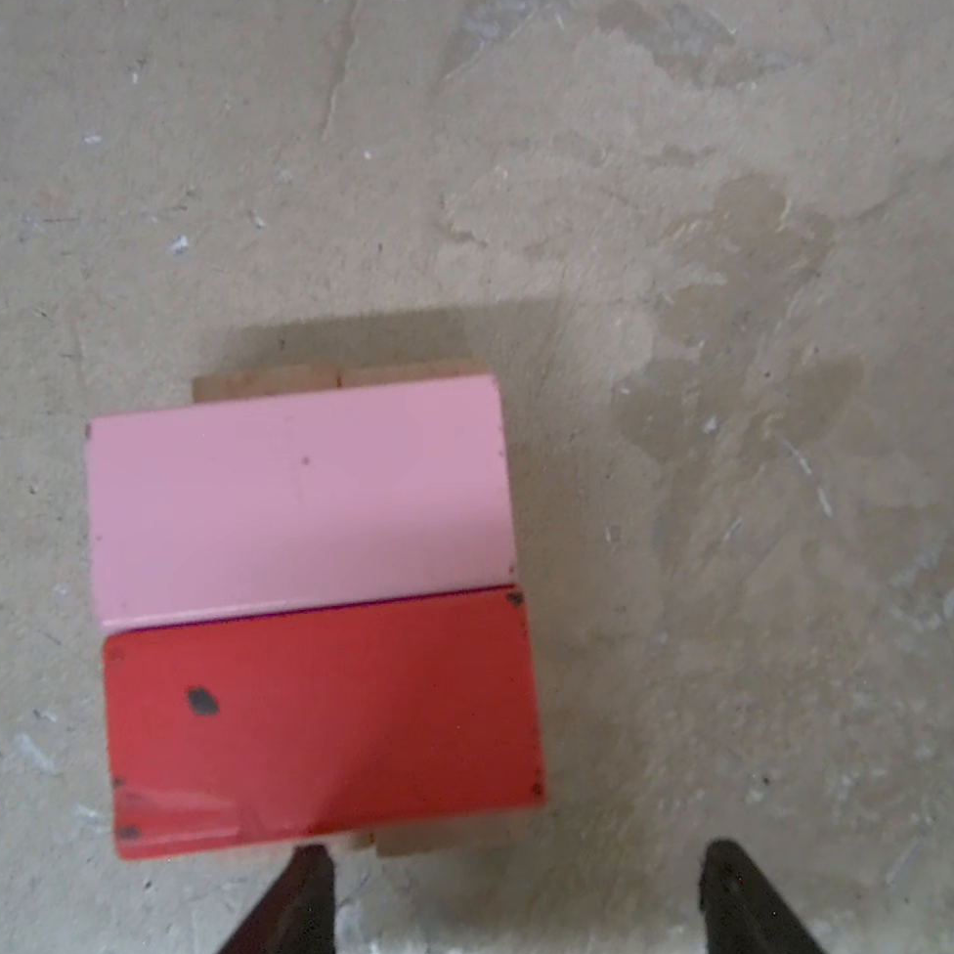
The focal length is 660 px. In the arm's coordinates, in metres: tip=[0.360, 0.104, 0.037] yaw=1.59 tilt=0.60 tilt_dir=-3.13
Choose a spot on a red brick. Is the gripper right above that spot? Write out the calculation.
Red brick: at (327, 717)
Spot straight below the gripper: (506, 825)
Gap right in the image ≈ -0.025 m
Gap up in the image ≈ 0.022 m
Image right, in the arm's axes = (cos(yaw), sin(yaw)) = (cos(1.59), sin(1.59)) = (-0.019, 1.000)
Image up, in the arm's axes = (-sin(yaw), cos(yaw)) = (-1.000, -0.019)
Move = gap right * image right + gap up * image up = -0.025 * (-0.019, 1.000) + 0.022 * (-1.000, -0.019) = (-0.022, -0.025) m
Goal = tip + move = (0.360, 0.104) + (-0.022, -0.025) = (0.338, 0.079) m
Length of the move = sqrt((-0.022)^2 + (-0.025)^2) = 0.033 m
Lined up (within 0.02 m)? 0.033 >= 0.02, so no
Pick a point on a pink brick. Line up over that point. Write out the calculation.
Pink brick: at (299, 499)
Spot straight below the gripper: (506, 825)
Gap right in the image ≈ -0.029 m
Gap up in the image ≈ 0.052 m
Image right, in the arm's axes = (cos(yaw), sin(yaw)) = (cos(1.59), sin(1.59)) = (-0.019, 1.000)
Image up, in the arm's axes = (-sin(yaw), cos(yaw)) = (-1.000, -0.019)
Move = gap right * image right + gap up * image up = -0.029 * (-0.019, 1.000) + 0.052 * (-1.000, -0.019) = (-0.051, -0.030) m
Goal = tip + move = (0.360, 0.104) + (-0.051, -0.030) = (0.309, 0.074) m
Length of the move = sqrt((-0.051)^2 + (-0.030)^2) = 0.059 m
Lined up to begin with (within 0.02 m)? 0.059 >= 0.02, so no
